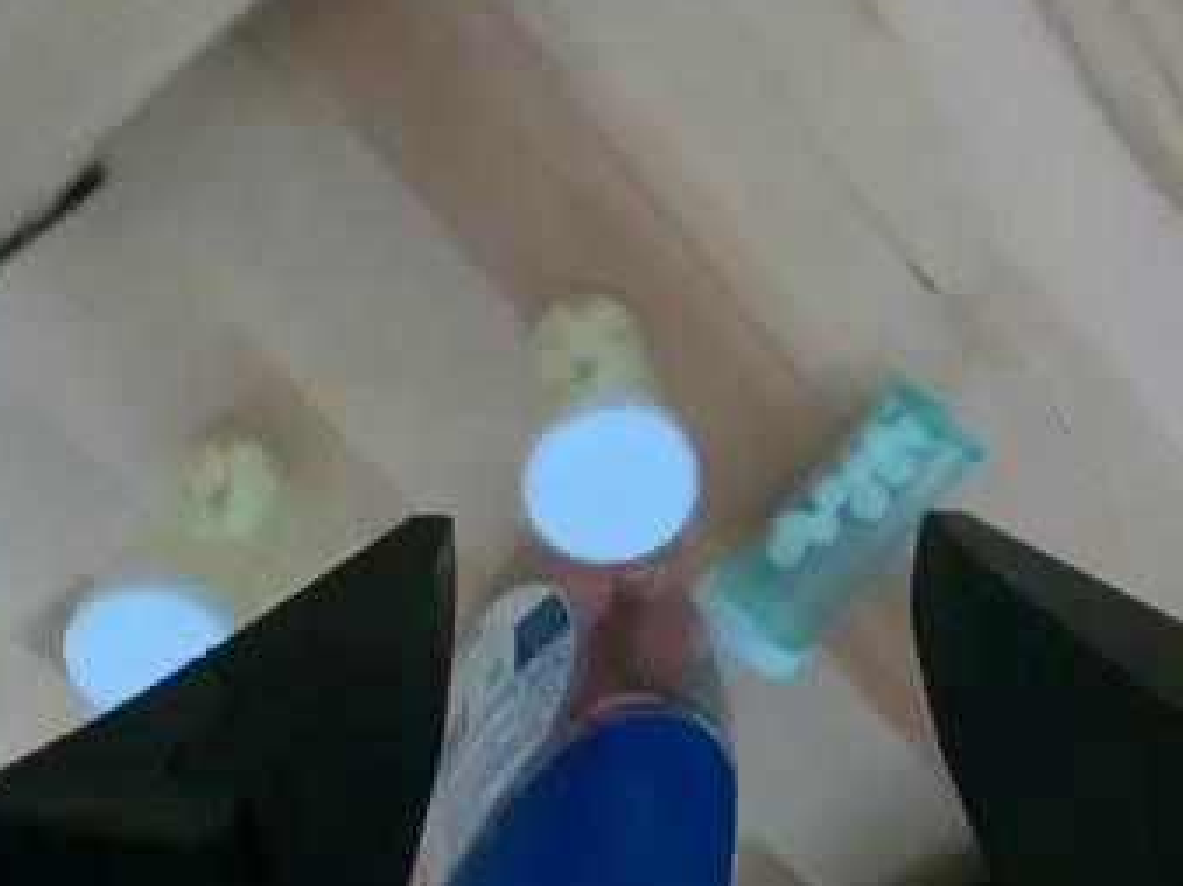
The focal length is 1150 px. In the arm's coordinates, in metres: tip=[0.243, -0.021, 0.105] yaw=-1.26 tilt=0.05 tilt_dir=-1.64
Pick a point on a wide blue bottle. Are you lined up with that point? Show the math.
Wide blue bottle: at (589, 821)
Where the gripper would land: (616, 238)
Gap right in the image ≈ -0.008 m
Gap up in the image ≈ -0.069 m
Image right, in the arm's axes = (cos(yaw), sin(yaw)) = (cos(-1.26), sin(-1.26)) = (0.306, -0.952)
Image up, in the arm's axes = (-sin(yaw), cos(yaw)) = (0.952, 0.306)
Move = gap right · image right + gap up · image up = -0.008 · (0.306, -0.952) + (-0.069) · (0.952, 0.306) = (-0.068, -0.013) m
Goal = tip + move = (0.243, -0.021) + (-0.068, -0.013) = (0.175, -0.034) m
Length of the move = √((-0.068)² + (-0.013)²) = 0.069 m
Lined up (within 0.02 m)? 0.069 ≥ 0.02, so no
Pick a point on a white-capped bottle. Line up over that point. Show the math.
White-capped bottle: at (614, 478)
Where the gripper would land: (616, 238)
Gap right in the image ≈ -0.004 m
Gap up in the image ≈ -0.021 m
Image right, in the arm's axes = (cos(yaw), sin(yaw)) = (cos(-1.26), sin(-1.26)) = (0.306, -0.952)
Image up, in the arm's axes = (-sin(yaw), cos(yaw)) = (0.952, 0.306)
Move = gap right · image right + gap up · image up = -0.004 · (0.306, -0.952) + (-0.021) · (0.952, 0.306) = (-0.021, -0.003) m
Goal = tip + move = (0.243, -0.021) + (-0.021, -0.003) = (0.222, -0.024) m
Length of the move = √((-0.021)² + (-0.003)²) = 0.021 m
Lined up before the move (within 0.02 m)? 0.021 ≥ 0.02, so no
